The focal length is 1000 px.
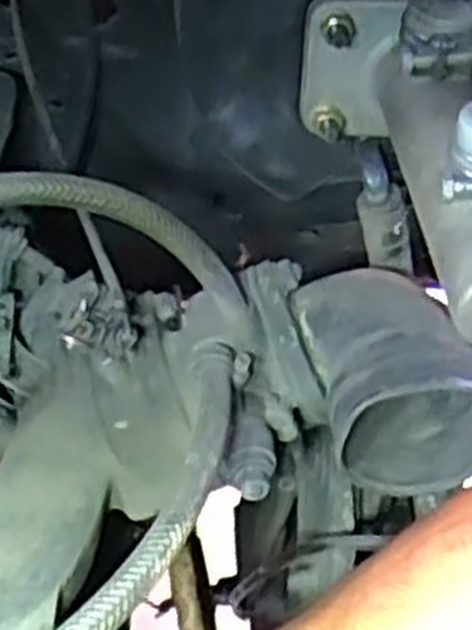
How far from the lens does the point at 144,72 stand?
629 mm

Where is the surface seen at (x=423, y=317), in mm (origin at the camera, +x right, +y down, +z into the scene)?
(74, 1, 395)

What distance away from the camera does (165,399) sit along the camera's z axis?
0.43 m

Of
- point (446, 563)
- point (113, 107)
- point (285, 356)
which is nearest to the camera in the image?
point (446, 563)

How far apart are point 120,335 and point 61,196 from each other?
0.08 m

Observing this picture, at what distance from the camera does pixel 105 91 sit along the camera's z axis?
62.7cm

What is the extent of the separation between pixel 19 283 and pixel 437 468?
239mm

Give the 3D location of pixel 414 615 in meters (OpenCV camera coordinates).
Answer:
(0.064, 0.107, 0.363)

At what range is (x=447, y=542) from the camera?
354 millimetres

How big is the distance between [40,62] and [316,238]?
0.24 meters

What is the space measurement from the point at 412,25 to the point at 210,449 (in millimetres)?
174

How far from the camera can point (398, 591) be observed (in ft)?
1.21

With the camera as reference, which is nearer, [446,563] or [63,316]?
[446,563]

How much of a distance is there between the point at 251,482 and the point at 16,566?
0.09m

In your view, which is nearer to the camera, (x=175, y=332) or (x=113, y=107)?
(x=175, y=332)

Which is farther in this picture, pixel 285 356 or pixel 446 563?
pixel 285 356

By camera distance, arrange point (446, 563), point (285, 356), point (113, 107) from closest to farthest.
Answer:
point (446, 563)
point (285, 356)
point (113, 107)

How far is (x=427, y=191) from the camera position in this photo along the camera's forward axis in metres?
0.34

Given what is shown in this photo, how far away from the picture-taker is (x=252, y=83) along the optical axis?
0.43m

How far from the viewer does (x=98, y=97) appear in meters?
0.63

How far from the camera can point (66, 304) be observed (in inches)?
17.08

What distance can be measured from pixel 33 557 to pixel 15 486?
0.04 m

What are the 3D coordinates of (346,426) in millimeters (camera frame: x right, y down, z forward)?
(42, 42, 379)
